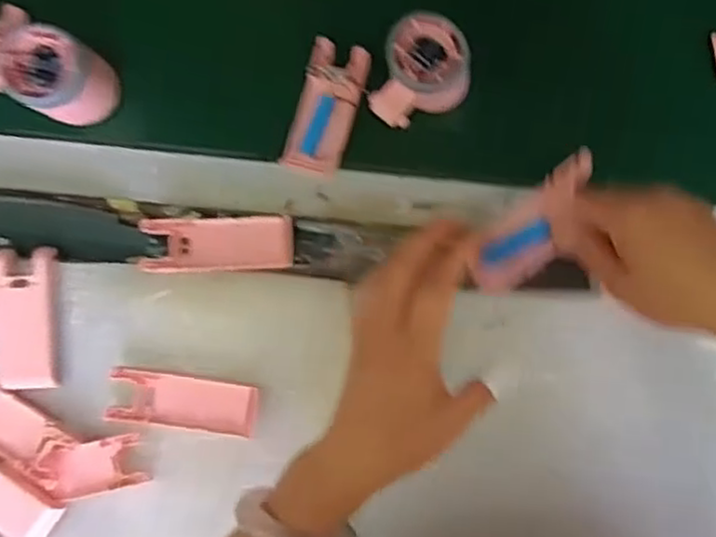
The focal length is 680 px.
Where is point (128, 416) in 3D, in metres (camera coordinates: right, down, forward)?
(-0.158, 0.109, 0.549)

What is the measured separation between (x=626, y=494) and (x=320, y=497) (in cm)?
27.2

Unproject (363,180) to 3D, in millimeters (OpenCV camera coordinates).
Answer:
(10, -70, 559)

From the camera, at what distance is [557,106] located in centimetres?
73.3

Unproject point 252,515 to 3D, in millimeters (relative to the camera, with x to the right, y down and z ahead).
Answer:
(-53, 136, 395)

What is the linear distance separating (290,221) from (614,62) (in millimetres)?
389

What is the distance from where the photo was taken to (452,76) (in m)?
0.510

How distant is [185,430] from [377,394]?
0.220m

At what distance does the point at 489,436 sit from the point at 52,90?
407 millimetres

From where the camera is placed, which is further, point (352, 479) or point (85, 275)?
point (85, 275)

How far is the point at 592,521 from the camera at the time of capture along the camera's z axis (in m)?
0.512

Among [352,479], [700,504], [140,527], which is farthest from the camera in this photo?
[140,527]

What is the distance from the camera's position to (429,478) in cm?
54.3

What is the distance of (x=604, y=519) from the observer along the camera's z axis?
1.673 feet

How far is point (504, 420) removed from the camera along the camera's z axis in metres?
0.538

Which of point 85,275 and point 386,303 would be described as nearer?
point 386,303

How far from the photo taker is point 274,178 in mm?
560

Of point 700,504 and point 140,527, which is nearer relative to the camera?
point 700,504

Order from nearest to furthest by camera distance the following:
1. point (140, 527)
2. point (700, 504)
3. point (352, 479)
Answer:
point (352, 479), point (700, 504), point (140, 527)

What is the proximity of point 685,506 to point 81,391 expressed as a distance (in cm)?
47.0

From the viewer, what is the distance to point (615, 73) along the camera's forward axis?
0.685m

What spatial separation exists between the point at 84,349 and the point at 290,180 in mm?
196

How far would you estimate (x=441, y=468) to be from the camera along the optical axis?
1.779ft
